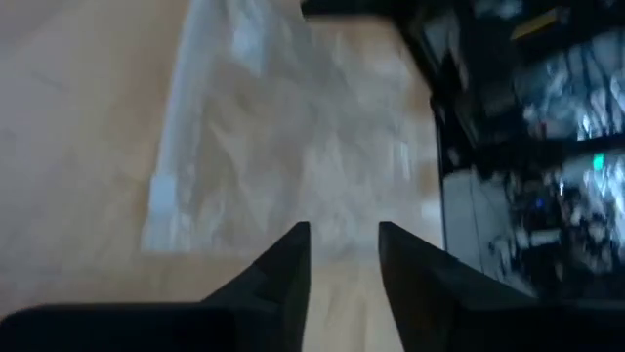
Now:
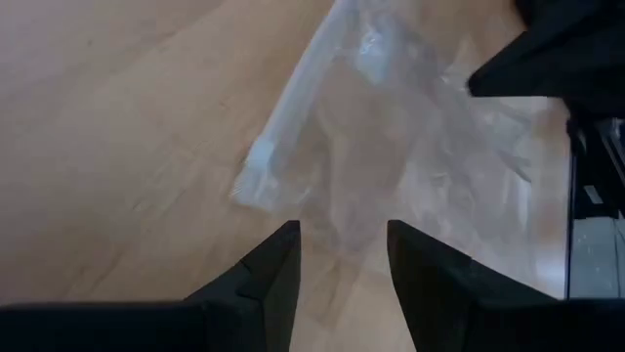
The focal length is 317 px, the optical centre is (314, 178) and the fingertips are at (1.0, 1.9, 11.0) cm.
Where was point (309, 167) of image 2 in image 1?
[215, 184]
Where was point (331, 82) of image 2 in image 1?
[212, 84]
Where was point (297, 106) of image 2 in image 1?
[187, 123]
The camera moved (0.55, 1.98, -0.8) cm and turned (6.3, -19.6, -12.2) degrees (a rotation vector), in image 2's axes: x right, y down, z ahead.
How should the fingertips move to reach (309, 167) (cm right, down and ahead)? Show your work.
Same point in image 1: (215, 184)
Lens distortion: small
Without the rotation = (215, 184) rotated by (-6.3, 19.6, 12.2) degrees = (323, 209)
Disparity in y = 209 - 167 = 42 px
Pixels from centre = 209 - 178 = 31 px
Depth = (focal length · move down - pixels from centre · move ahead) / disparity = (317 · 1.98 - 31 · (-0.8)) / 42 = (627.66 - (-24.8)) / 42 = 652.46 / 42 = 15.5 cm
Right of the camera = (x - centre x) · depth / focal length = (309 - 314) · 15.5 / 317 = -0.2 cm
Down from the camera = (y - centre y) · depth / focal length = (167 - 178) · 15.5 / 317 = -0.5 cm
Offset = (right, down, depth) - fingertips = (-0.2, -0.5, 15.5) - (1.0, 1.9, 11.0) = (-1.2, -2.4, 4.5) cm
Is that point where the fingertips would close? no
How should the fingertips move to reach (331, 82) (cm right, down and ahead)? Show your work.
Same point in image 1: (212, 84)
Lens distortion: small
Without the rotation = (212, 84) rotated by (-6.3, 19.6, 12.2) degrees = (341, 117)
Disparity in y = 117 - 82 = 35 px
Pixels from centre = 117 - 178 = -61 px
Depth = (focal length · move down - pixels from centre · move ahead) / disparity = (317 · 1.98 - (-61) · (-0.8)) / 35 = (627.66 - 48.8) / 35 = 578.86 / 35 = 16.5 cm
Right of the camera = (x - centre x) · depth / focal length = (331 - 314) · 16.5 / 317 = 0.9 cm
Down from the camera = (y - centre y) · depth / focal length = (82 - 178) · 16.5 / 317 = -5.0 cm
Offset = (right, down, depth) - fingertips = (0.9, -5.0, 16.5) - (1.0, 1.9, 11.0) = (-0.1, -6.9, 5.5) cm
Is that point where the fingertips would close? no
